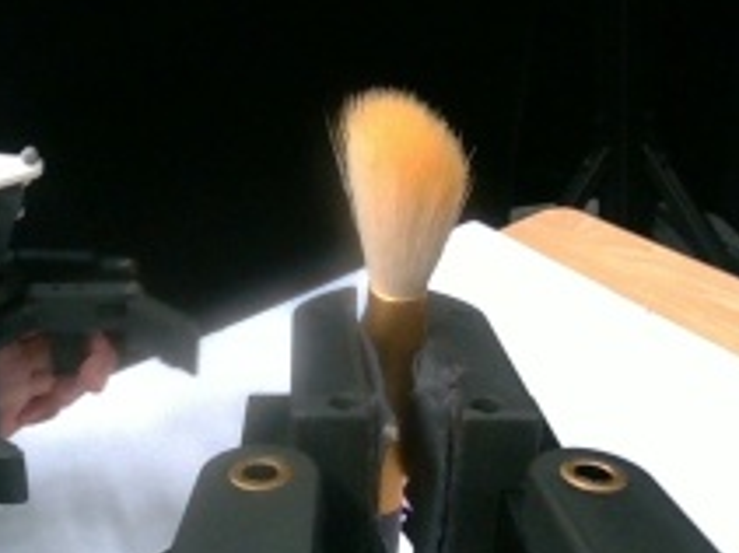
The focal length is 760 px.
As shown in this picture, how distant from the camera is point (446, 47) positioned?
1379mm

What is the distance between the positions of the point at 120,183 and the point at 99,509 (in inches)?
31.15

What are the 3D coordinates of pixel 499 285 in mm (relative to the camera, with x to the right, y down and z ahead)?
(98, 8, 594)

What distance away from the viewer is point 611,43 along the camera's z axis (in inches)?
57.50

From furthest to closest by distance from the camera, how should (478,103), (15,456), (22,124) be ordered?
1. (478,103)
2. (22,124)
3. (15,456)

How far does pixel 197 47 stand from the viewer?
114.8cm

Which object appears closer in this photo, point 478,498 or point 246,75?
point 478,498

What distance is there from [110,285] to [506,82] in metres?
1.267

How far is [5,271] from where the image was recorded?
322 millimetres

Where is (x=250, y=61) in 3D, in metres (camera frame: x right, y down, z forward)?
(-0.188, -0.335, 1.199)

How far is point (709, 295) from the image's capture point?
57.6cm

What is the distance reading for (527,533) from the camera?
69 mm

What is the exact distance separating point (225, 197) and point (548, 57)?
26.97 inches

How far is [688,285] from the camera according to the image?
591mm

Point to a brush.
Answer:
[401, 194]

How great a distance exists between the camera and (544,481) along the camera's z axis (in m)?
0.068

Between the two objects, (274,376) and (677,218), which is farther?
(677,218)

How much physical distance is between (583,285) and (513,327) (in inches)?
2.80
